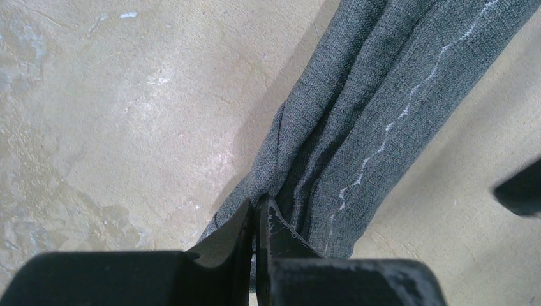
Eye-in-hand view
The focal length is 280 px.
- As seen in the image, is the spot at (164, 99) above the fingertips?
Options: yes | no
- yes
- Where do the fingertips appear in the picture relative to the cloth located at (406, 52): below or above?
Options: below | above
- below
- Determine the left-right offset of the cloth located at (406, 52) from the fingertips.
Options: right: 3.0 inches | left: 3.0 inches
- right: 3.0 inches
